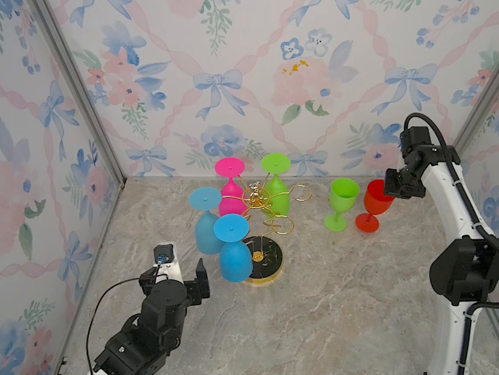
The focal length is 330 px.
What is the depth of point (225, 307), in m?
0.930
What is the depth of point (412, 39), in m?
0.897
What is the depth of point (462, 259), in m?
0.566
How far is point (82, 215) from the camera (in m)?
1.024
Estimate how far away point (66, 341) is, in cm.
91.3
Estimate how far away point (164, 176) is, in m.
1.262
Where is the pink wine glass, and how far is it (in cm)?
(233, 200), 77.5 cm
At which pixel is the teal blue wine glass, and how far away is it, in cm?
(206, 199), 77.3 cm
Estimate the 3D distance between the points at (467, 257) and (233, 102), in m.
0.762
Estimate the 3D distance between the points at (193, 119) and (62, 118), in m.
0.367
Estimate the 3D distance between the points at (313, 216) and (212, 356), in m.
0.542
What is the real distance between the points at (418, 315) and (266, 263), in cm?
44.0
